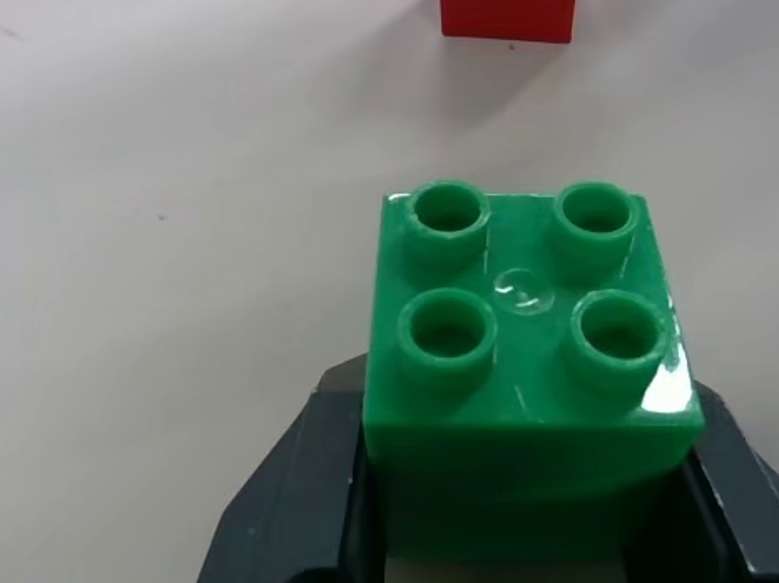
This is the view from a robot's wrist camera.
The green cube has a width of 3.3 cm.
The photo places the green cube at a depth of 6.4 cm.
